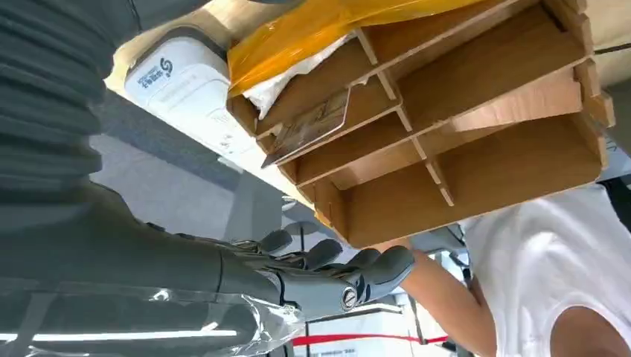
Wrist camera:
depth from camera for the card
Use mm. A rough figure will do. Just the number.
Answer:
185
